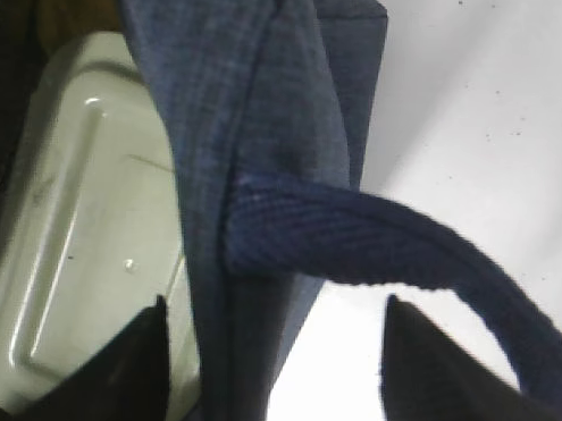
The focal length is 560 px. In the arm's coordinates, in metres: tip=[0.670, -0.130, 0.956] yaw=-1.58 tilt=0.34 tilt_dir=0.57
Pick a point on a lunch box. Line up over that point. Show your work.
Lunch box: pixel (84, 234)
Where the gripper would land: (330, 231)
Gap right in the picture ≈ -0.077 m
Gap up in the picture ≈ 0.012 m
Picture right, in the arm's axes = (cos(yaw), sin(yaw)) = (cos(-1.58), sin(-1.58)) = (-0.009, -1.000)
Picture up, in the arm's axes = (-sin(yaw), cos(yaw)) = (1.000, -0.009)
Move = gap right × picture right + gap up × picture up = -0.077 × (-0.009, -1.000) + 0.012 × (1.000, -0.009) = (0.013, 0.077) m
Goal = tip + move = (0.670, -0.130) + (0.013, 0.077) = (0.683, -0.053) m
Distance to move = √(0.013² + 0.077²) = 0.078 m
Lined up to begin with (within 0.02 m)? 0.078 ≥ 0.02, so no
